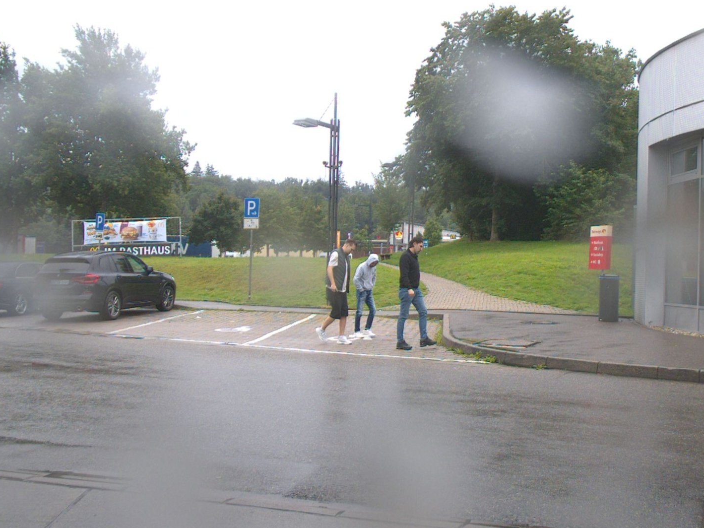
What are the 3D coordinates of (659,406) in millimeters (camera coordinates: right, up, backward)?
(3257, -1436, -8335)

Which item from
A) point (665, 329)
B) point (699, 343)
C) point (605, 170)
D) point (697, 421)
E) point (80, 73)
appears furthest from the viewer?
point (80, 73)

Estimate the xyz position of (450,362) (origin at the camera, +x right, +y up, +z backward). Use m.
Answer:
(1.46, -1.38, -11.78)

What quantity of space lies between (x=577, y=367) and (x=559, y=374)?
21.0 inches

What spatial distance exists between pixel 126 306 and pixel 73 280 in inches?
73.4

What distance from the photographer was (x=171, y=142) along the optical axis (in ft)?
183

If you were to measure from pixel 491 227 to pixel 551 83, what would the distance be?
855 cm

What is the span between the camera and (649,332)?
1469 cm

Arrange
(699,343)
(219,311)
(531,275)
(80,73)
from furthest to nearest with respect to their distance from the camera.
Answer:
(80,73) > (531,275) > (219,311) > (699,343)

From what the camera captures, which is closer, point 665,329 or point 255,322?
point 665,329

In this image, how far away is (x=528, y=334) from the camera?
46.3ft

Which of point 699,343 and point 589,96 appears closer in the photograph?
point 699,343

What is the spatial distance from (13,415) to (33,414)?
176 mm

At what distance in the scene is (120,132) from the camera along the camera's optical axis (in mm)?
51288

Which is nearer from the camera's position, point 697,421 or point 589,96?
point 697,421

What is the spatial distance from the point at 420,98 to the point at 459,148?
12.0 ft

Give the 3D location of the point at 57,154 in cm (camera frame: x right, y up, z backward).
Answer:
(-1842, 656, -5128)

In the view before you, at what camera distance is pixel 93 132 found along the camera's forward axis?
53.2 m

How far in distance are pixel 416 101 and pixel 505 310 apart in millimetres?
25401

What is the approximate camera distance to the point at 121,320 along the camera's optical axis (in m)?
20.7

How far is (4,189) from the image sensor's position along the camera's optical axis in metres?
53.5

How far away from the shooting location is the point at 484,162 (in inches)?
1807

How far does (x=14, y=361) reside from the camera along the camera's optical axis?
12354 mm
